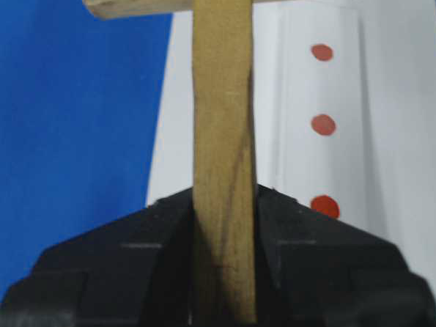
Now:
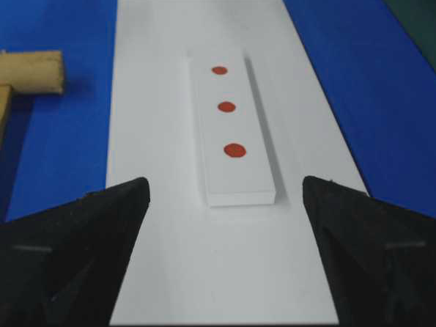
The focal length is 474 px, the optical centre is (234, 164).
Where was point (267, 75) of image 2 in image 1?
[384, 62]
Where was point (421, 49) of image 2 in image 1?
out of view
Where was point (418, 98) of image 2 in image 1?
out of view
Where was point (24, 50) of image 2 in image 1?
out of view
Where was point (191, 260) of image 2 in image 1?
out of view
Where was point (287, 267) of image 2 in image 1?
out of view
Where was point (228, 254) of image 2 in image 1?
out of view
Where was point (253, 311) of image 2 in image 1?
out of view
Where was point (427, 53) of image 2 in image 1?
out of view
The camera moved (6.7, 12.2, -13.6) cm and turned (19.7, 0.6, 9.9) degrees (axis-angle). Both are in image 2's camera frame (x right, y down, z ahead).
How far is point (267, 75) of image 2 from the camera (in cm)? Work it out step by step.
Match in image 1: (384, 62)
Lens distortion: small
Without the rotation = (384, 62) rotated by (-19.7, -0.6, -9.9) degrees = (370, 203)
Shift in y = 203 − 75 = 128 px
Pixels from centre = 203 − 164 = 39 px
Depth = (focal length × move down − pixels from centre × move ahead) ÷ shift = (474 × 12.2 − 39 × (-13.6)) ÷ 128 = (5782.8 − (-530.4)) ÷ 128 = 6313.2 ÷ 128 = 49.3 cm
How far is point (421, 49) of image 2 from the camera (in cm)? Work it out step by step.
Match in image 1: out of view, so can't triangulate
Depth by eye ≈ 55.7 cm
